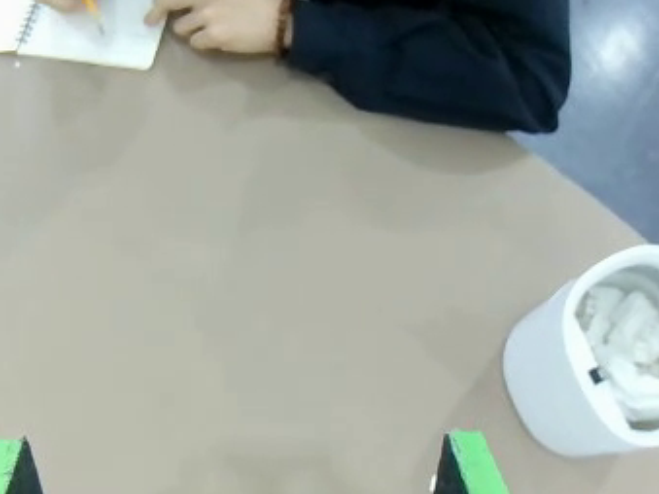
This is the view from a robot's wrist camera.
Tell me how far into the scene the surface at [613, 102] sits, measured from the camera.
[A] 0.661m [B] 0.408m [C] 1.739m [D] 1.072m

C

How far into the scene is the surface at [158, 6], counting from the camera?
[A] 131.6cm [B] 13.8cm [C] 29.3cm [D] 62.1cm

D

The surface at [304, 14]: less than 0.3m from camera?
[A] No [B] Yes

A

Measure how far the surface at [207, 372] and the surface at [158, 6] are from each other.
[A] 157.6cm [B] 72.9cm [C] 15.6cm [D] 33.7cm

D

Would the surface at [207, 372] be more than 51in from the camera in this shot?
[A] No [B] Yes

A

